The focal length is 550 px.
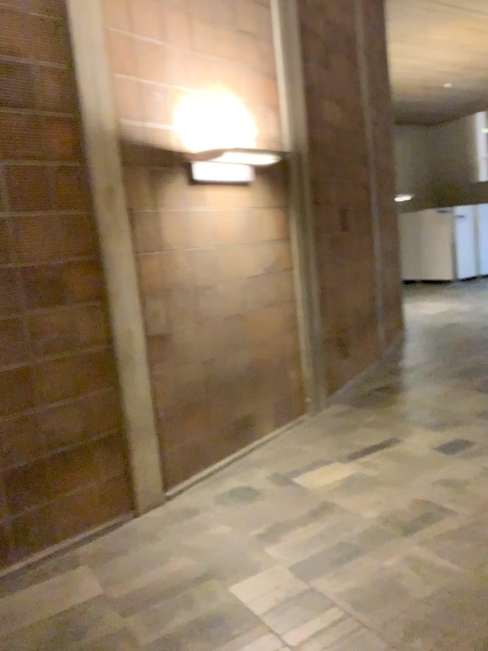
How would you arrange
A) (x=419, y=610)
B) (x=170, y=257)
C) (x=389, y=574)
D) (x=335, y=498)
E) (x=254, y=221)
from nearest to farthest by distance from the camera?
(x=419, y=610) → (x=389, y=574) → (x=335, y=498) → (x=170, y=257) → (x=254, y=221)

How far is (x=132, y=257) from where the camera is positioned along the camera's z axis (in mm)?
3238

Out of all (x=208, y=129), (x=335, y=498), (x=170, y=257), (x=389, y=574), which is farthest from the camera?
(x=208, y=129)

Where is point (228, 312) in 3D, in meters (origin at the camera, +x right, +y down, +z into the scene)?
(-0.12, -0.08, 3.97)

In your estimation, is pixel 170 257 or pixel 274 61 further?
pixel 274 61

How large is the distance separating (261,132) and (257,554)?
3.08 metres

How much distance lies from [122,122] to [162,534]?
2.35 metres

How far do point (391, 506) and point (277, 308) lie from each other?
6.08 ft

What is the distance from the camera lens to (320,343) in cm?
492

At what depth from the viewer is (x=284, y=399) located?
4.53 metres

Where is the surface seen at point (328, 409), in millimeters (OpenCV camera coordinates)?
(735, 761, 4859)

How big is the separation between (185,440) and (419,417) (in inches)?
78.6

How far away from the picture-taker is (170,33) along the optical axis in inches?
137

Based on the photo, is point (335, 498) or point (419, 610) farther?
point (335, 498)

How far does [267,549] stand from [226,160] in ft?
7.90

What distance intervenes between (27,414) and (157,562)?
100 centimetres

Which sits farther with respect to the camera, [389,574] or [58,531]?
[58,531]

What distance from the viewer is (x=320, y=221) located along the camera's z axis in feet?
16.1

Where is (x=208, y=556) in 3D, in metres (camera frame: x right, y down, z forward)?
(-0.18, 1.18, 2.77)

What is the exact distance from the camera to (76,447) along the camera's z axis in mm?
3035

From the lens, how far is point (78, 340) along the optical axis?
3021 mm

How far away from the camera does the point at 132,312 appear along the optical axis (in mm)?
3225

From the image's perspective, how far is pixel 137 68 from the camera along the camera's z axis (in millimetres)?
3275
